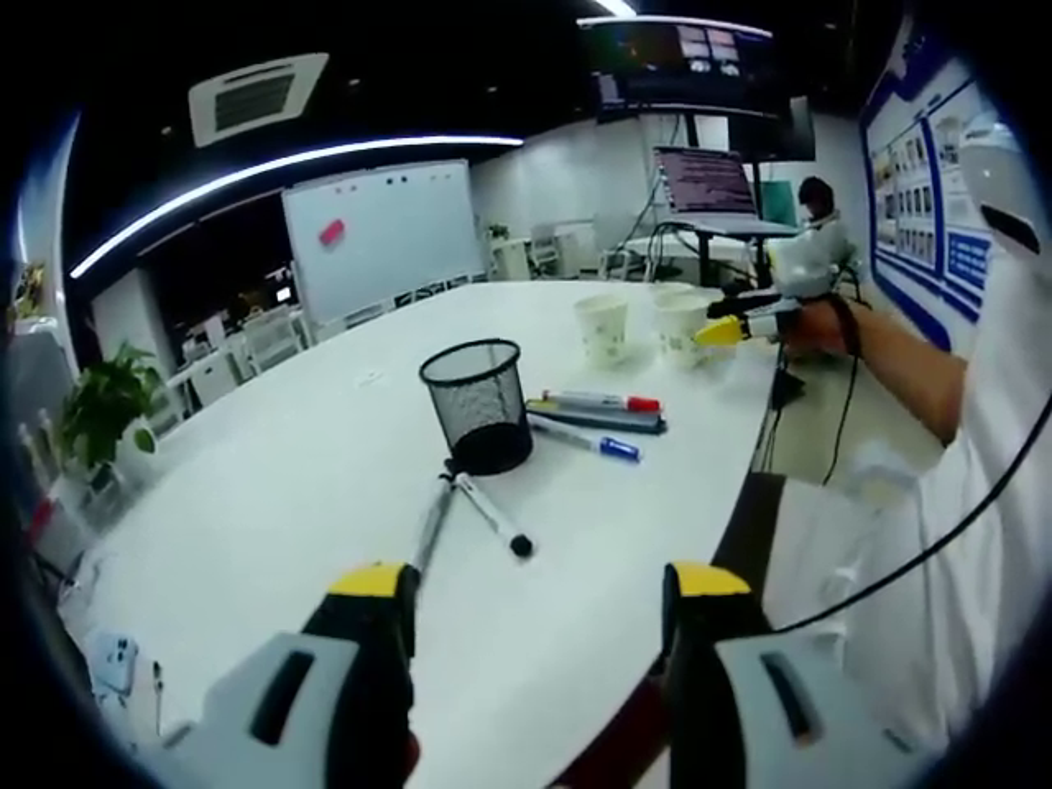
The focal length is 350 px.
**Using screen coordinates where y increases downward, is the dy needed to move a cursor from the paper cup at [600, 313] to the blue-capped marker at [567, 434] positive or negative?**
Positive

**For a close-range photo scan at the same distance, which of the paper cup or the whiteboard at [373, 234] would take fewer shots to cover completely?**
The paper cup

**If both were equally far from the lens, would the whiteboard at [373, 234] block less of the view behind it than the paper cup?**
No

